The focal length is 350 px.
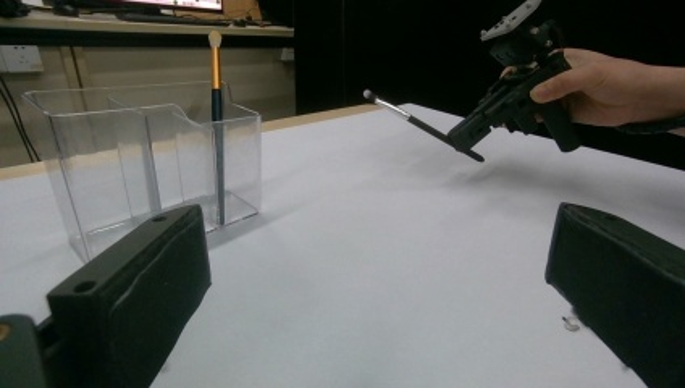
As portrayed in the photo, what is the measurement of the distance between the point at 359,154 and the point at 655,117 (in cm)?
30.7

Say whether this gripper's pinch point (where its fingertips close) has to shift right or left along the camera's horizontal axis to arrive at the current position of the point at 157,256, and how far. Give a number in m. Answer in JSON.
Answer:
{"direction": "left", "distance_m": 0.047}

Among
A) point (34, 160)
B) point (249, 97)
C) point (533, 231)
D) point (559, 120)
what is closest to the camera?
point (533, 231)

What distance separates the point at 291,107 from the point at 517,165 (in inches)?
69.17

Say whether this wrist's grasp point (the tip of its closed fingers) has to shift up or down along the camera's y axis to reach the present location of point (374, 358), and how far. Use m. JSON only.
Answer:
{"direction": "down", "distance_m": 0.080}

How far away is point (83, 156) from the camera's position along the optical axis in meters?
0.187

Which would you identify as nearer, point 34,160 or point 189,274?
point 189,274

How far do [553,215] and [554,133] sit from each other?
95 millimetres

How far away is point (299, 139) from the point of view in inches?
19.14

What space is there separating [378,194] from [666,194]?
37.7 centimetres

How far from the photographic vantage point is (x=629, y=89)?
0.325 metres

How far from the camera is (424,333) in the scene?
7.95 inches

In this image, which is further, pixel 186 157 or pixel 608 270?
pixel 186 157

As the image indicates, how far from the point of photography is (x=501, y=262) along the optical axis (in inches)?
10.80

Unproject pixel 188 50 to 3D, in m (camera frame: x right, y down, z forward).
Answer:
(-0.652, -0.605, 1.477)

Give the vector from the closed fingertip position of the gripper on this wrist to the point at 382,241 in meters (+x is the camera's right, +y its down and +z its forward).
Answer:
(0.022, 0.032, 0.171)

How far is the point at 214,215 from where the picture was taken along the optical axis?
261 millimetres

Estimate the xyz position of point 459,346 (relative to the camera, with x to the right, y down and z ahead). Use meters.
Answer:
(0.066, 0.087, 0.196)

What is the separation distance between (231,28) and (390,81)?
2.470 ft

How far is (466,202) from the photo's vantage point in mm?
364

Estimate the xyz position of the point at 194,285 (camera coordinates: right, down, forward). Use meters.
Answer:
(-0.034, 0.021, 0.081)

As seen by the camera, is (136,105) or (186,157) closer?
(186,157)

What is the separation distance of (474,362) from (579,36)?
46.12 inches

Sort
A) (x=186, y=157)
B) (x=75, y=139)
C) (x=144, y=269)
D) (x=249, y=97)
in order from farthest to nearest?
(x=249, y=97) > (x=186, y=157) > (x=75, y=139) > (x=144, y=269)

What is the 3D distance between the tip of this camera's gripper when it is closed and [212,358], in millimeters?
124

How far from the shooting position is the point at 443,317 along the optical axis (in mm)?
215

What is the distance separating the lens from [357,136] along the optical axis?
523mm
